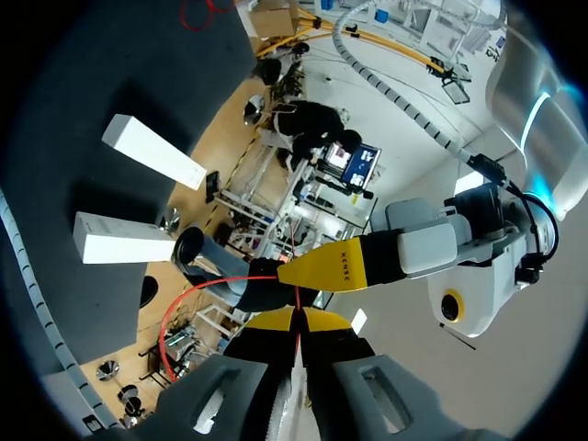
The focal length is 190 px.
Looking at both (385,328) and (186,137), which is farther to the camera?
(385,328)

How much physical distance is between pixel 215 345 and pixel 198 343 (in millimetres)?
1958

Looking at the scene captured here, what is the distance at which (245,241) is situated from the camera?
310.6 cm

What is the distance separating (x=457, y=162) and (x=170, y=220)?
3703 millimetres

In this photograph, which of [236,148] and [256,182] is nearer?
[236,148]

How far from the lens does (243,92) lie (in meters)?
1.50

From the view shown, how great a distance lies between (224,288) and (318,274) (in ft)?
4.61

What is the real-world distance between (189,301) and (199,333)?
3.963 ft

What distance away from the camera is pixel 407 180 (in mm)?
3978

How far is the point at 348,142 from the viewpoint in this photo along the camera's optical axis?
162.7 cm

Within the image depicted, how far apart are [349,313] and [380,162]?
3.52 m

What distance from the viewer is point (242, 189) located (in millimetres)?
2488

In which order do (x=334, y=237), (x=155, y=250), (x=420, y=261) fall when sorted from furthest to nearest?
(x=334, y=237), (x=155, y=250), (x=420, y=261)

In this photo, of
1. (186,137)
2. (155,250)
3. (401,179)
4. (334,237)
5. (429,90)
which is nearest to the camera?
(155,250)

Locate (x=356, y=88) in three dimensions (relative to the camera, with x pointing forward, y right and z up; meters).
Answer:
(2.131, 0.804, 1.899)

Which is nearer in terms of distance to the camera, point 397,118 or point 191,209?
point 191,209

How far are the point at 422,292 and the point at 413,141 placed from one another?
7.679 ft

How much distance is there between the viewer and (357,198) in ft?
20.86

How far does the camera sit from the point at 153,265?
1.40 meters

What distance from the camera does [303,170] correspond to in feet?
6.46

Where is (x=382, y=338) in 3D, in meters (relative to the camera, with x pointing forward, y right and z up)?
(2.226, 1.183, -1.613)

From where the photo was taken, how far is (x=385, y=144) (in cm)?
316.1

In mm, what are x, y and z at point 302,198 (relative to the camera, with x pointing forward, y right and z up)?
(2029, 36, 273)
